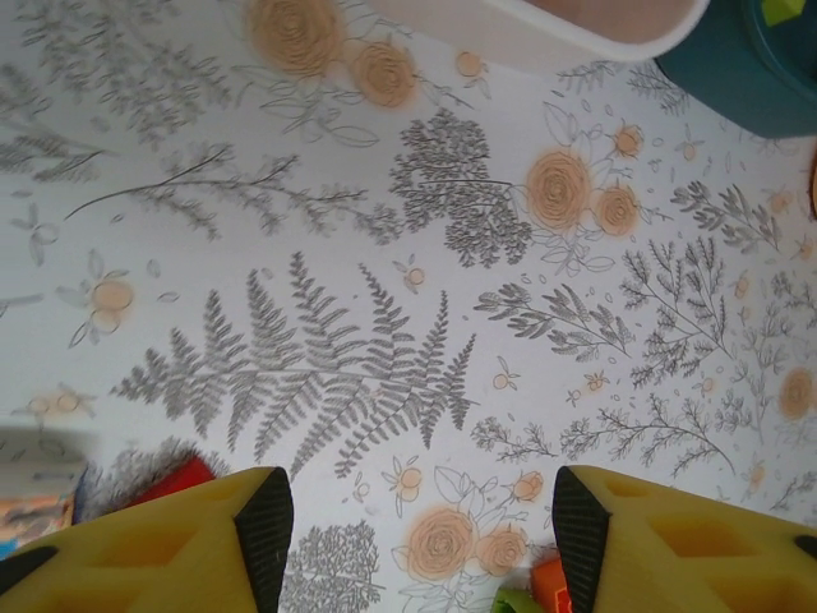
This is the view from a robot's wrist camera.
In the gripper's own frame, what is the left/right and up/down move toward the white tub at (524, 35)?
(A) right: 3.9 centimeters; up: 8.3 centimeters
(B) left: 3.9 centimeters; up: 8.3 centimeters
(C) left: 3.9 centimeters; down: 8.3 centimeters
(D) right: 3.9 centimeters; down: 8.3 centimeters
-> (A) right: 3.9 centimeters; up: 8.3 centimeters
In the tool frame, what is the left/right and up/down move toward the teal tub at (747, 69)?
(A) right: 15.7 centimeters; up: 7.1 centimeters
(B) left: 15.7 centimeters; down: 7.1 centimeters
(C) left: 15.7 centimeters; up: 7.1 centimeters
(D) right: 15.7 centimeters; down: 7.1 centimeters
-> (A) right: 15.7 centimeters; up: 7.1 centimeters
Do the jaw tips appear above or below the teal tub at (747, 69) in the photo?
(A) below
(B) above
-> (A) below
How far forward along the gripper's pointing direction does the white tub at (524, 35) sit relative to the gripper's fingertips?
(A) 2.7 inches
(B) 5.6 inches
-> (B) 5.6 inches
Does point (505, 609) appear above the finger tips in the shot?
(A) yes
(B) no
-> (B) no
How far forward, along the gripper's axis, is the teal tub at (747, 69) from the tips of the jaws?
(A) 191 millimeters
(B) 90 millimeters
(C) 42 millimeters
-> (A) 191 millimeters
